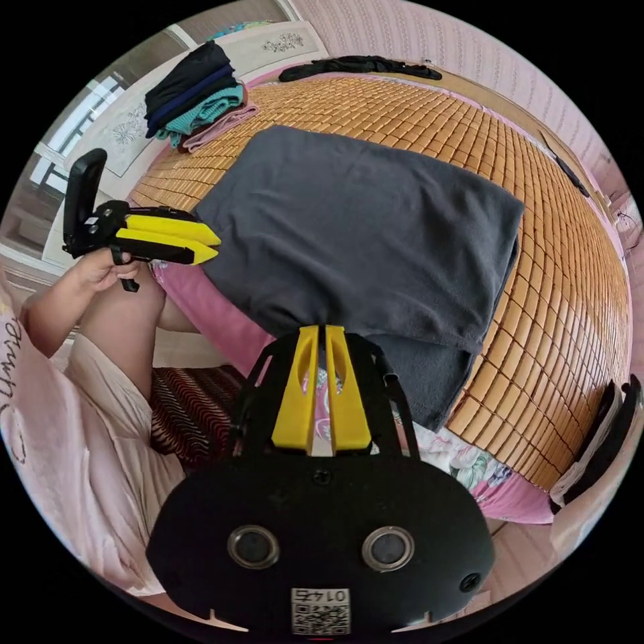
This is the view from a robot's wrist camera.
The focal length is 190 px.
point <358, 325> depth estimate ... 174 mm.
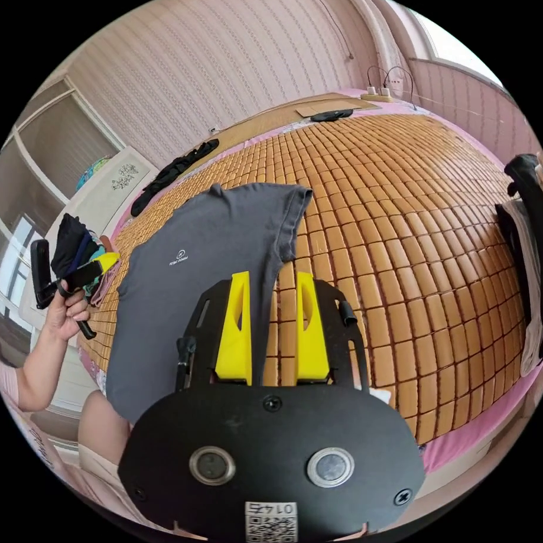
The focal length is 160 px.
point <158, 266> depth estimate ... 372 mm.
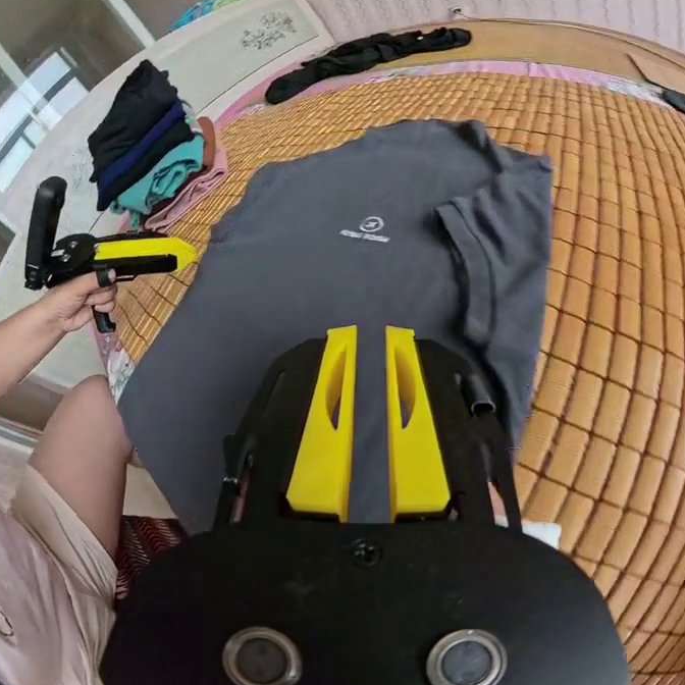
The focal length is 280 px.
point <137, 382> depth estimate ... 377 mm.
